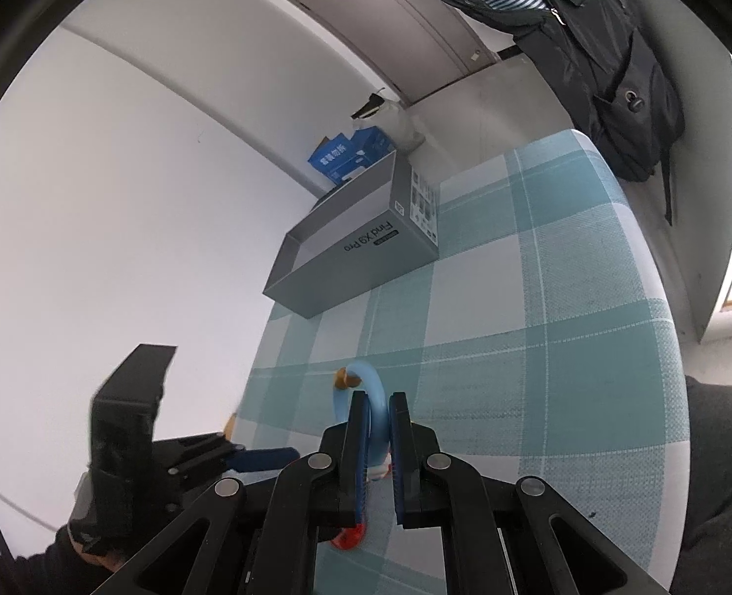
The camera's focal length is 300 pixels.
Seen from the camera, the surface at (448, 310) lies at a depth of 20.7 centimeters.
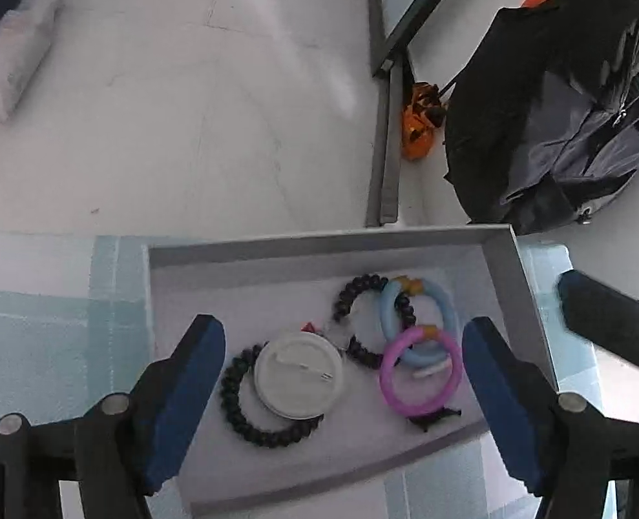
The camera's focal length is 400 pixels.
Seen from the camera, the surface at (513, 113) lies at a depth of 38.8 centimeters.
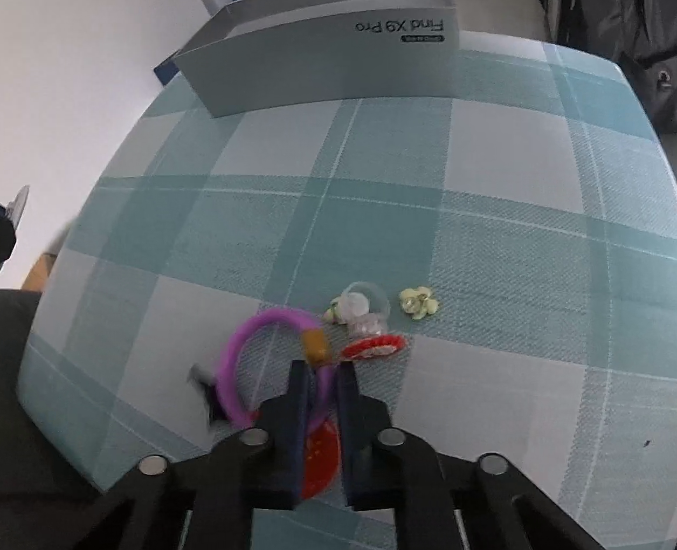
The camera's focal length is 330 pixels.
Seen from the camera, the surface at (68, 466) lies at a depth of 12.8 centimeters.
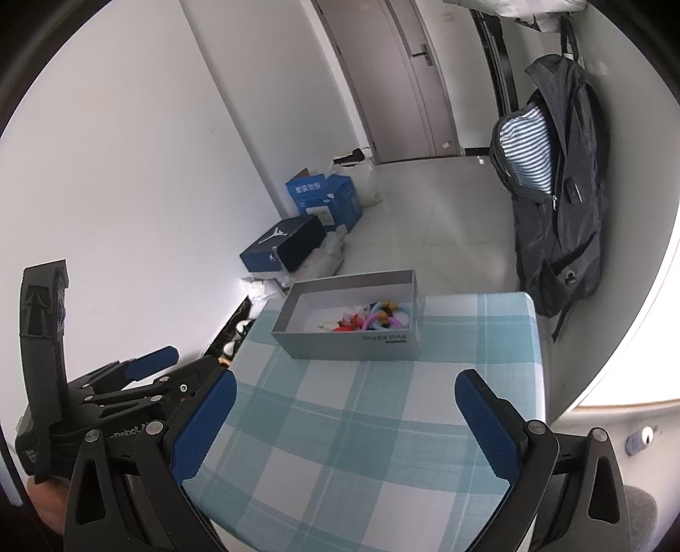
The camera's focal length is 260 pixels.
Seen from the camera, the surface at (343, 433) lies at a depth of 26.4 centimeters.
